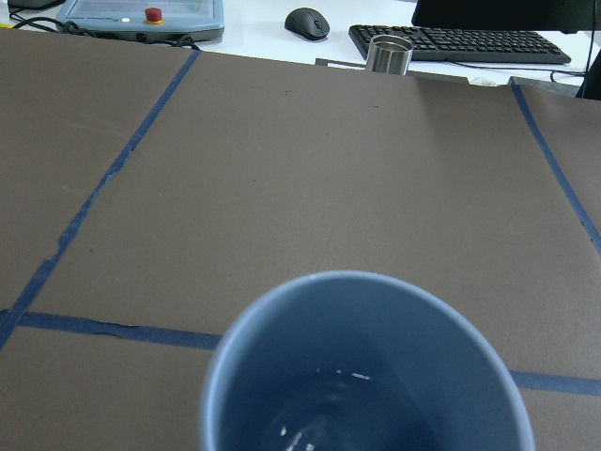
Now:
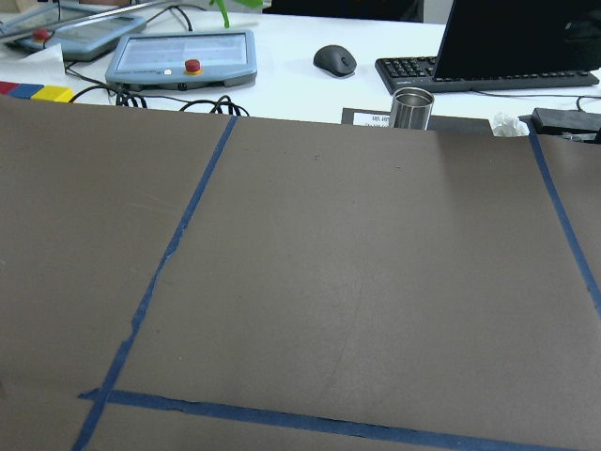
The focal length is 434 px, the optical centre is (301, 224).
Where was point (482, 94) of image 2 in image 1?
[457, 64]
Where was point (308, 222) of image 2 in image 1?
[276, 150]
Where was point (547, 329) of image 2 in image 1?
[542, 259]
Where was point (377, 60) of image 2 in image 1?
[351, 27]
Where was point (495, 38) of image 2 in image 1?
out of view
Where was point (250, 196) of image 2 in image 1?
[211, 123]
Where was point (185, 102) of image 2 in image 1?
hidden
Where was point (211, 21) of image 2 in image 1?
out of view
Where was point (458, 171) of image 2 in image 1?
[440, 112]
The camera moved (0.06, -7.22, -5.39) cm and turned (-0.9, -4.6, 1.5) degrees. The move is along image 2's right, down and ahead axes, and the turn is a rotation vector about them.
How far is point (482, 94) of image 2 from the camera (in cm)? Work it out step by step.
Same point in image 1: (457, 64)
Lens distortion: small
With the camera's turn undone = (457, 64) rotated by (0.9, 4.6, -1.5) degrees = (494, 46)
Shift in y = 46 − 94 = -48 px
Pixels from centre = 46 − 224 = -178 px
Depth = (focal length × move down − pixels from centre × move ahead) / shift = (434 × (-7.22) − (-178) × (-5.39)) / (-48) = (-3133.48 − 959.42) / (-48) = -4092.9 / (-48) = 85.3 cm
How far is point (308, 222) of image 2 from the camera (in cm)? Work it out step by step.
Same point in image 1: (276, 150)
Lens distortion: small
With the camera's turn undone = (276, 150) rotated by (0.9, 4.6, -1.5) degrees = (309, 143)
Shift in y = 143 − 222 = -79 px
Pixels from centre = 143 − 224 = -81 px
Depth = (focal length × move down − pixels from centre × move ahead) / shift = (434 × (-7.22) − (-81) × (-5.39)) / (-79) = (-3133.48 − 436.59) / (-79) = -3570.07 / (-79) = 45.2 cm
